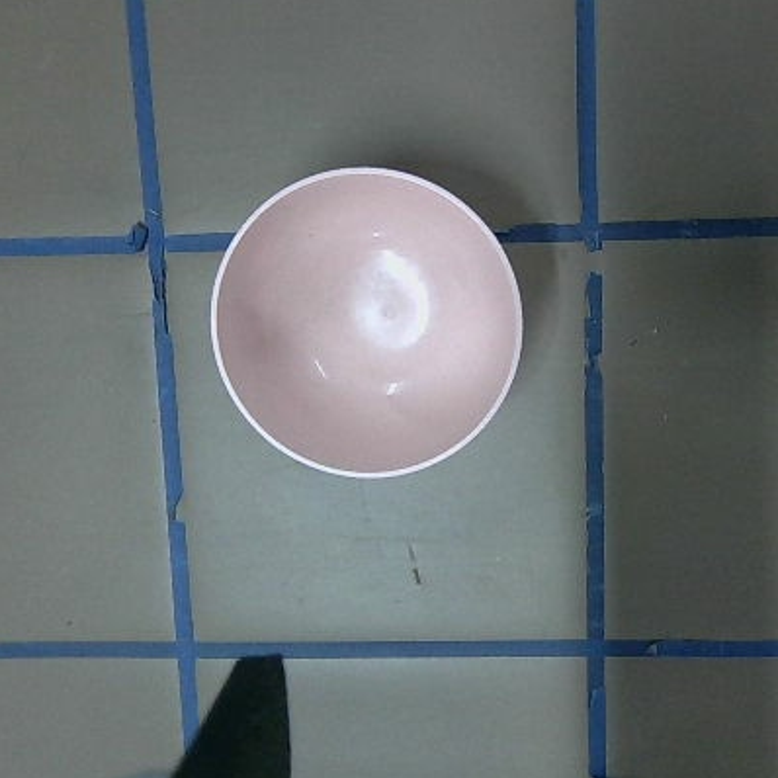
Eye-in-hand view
**check: width of the pink bowl < 100 millimetres?**
no

**Along the viewing direction, how far away is the pink bowl, in millimetres? A rough figure will do. Just the number.**
487

